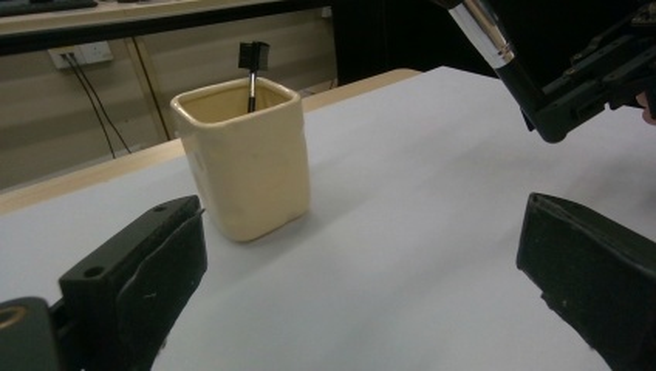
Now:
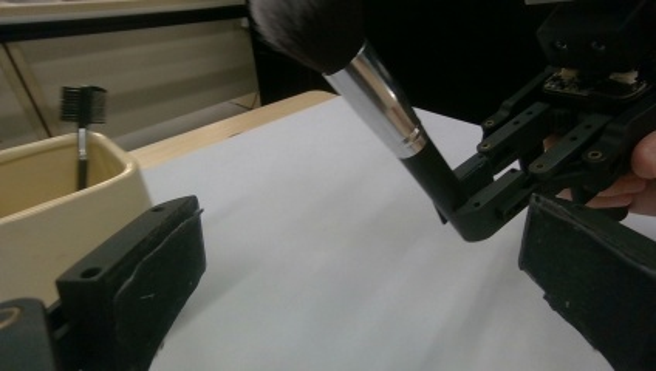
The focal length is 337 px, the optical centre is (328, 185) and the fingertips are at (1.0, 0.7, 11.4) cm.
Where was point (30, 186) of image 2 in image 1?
[216, 116]
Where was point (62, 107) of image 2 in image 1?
[239, 58]
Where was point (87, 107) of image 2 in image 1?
[257, 57]
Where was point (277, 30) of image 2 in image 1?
out of view
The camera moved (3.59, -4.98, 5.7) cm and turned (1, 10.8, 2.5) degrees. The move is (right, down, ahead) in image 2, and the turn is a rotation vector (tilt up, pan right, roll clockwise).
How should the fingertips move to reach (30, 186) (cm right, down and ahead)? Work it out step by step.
Match in image 1: (216, 116)
Lens distortion: small
Without the rotation = (216, 116) rotated by (-1, -10.8, -2.5) degrees = (137, 123)
Shift in x = 137 − 30 = 107 px
Pixels from centre = 137 − 328 = -191 px
Depth = (focal length × move right − pixels from centre × move ahead) / shift = (337 × 3.59 − (-191) × 5.7) / 107 = (1209.83 − (-1088.7)) / 107 = 2298.53 / 107 = 21.5 cm
Right of the camera ≈ -19.3 cm
Down from the camera ≈ 0.0 cm
From the fingertips = (right, down, depth) − fingertips = (-19.3, 0.0, 21.5) − (1.0, 0.7, 11.4) = (-20.3, -0.7, 10.1) cm
If I closed now, would that point be between the fingertips? no
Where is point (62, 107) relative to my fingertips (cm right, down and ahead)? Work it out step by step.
Match in image 1: (239, 58)
Lens distortion: small
Without the rotation = (239, 58) rotated by (-1, -10.8, -2.5) degrees = (162, 61)
Shift in x = 162 − 62 = 100 px
Pixels from centre = 162 − 328 = -166 px
Depth = (focal length × move right − pixels from centre × move ahead) / shift = (337 × 3.59 − (-166) × 5.7) / 100 = (1209.83 − (-946.2)) / 100 = 2156.03 / 100 = 21.6 cm
Right of the camera ≈ -17.3 cm
Down from the camera ≈ -5.1 cm
From the fingertips = (right, down, depth) − fingertips = (-17.3, -5.1, 21.6) − (1.0, 0.7, 11.4) = (-18.3, -5.8, 10.2) cm
If I closed now, would that point be between the fingertips? no
